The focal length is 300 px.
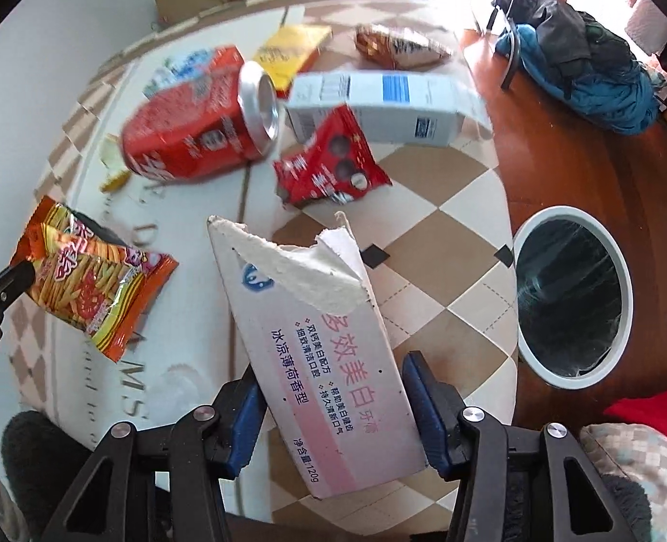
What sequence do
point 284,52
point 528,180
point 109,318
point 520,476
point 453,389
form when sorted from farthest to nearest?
1. point 528,180
2. point 284,52
3. point 109,318
4. point 453,389
5. point 520,476

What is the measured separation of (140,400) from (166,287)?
8.4cm

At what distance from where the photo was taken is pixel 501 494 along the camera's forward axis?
0.043 metres

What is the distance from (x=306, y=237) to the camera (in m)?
0.168

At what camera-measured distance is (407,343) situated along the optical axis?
0.148 metres

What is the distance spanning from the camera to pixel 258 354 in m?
0.091

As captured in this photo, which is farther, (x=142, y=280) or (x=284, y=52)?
(x=284, y=52)

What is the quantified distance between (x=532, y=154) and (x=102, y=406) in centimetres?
92.7

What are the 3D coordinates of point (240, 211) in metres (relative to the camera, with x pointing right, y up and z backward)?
(-0.059, 0.038, -0.179)

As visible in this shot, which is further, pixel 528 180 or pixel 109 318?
pixel 528 180

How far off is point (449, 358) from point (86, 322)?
0.220 metres

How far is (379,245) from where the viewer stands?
0.530 feet

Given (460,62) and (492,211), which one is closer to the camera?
(492,211)

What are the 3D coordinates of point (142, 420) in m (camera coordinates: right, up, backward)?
(-0.136, -0.104, -0.158)

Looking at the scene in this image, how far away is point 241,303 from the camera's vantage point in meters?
0.092

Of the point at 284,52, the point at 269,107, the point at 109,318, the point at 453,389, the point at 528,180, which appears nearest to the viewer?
the point at 453,389

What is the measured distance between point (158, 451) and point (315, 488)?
0.181 feet

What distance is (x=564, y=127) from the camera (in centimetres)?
61.0

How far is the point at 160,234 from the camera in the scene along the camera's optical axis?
7.32 inches

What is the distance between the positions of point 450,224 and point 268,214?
0.352 feet

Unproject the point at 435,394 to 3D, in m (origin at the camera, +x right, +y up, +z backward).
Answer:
(0.032, -0.039, -0.084)

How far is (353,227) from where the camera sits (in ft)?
0.545

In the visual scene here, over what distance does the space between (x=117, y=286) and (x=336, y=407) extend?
153 mm
